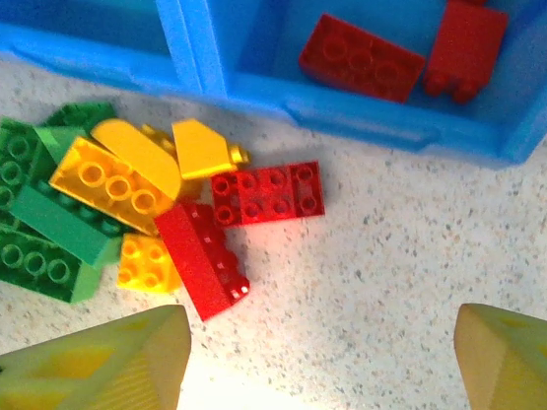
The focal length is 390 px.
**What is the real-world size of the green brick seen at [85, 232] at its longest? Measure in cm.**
About 6.7 centimetres.

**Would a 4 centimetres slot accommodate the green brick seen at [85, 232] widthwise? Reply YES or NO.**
YES

